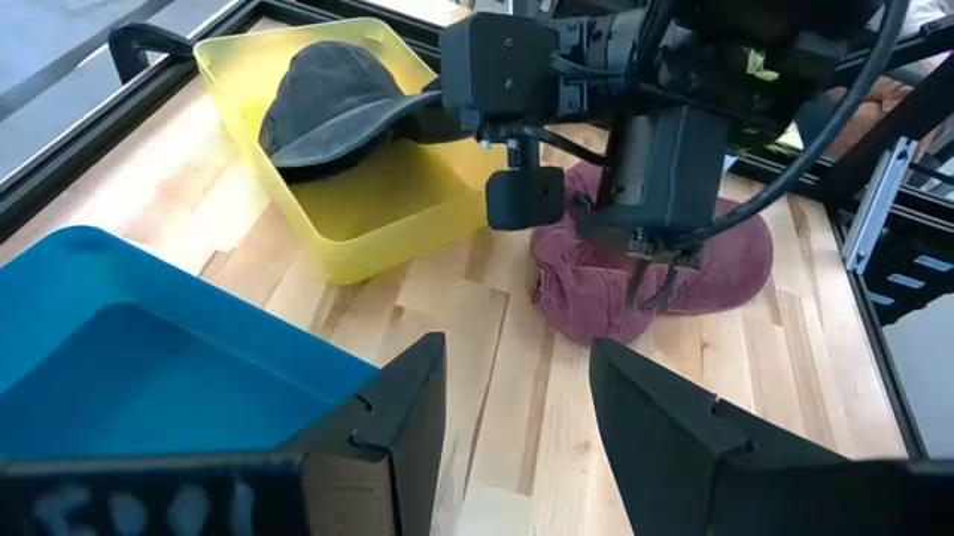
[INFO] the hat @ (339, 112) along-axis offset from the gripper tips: 12 in
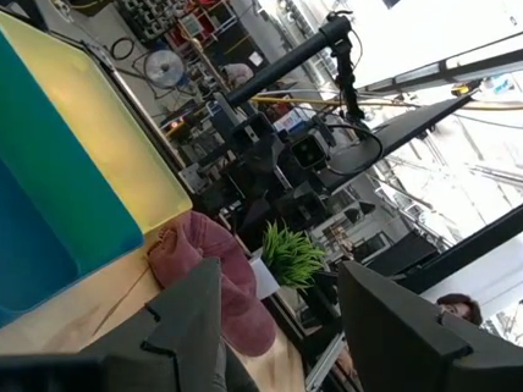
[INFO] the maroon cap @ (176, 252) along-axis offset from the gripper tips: 14 in
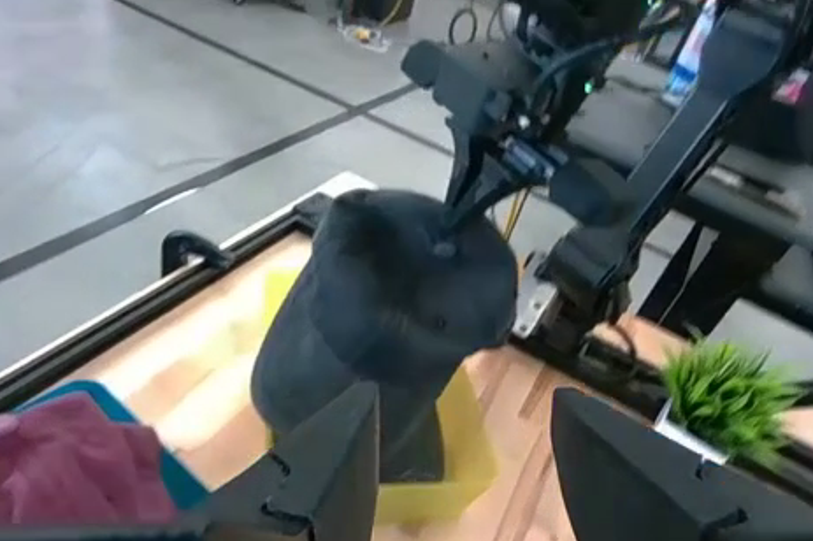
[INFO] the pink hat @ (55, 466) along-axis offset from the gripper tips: 6 in
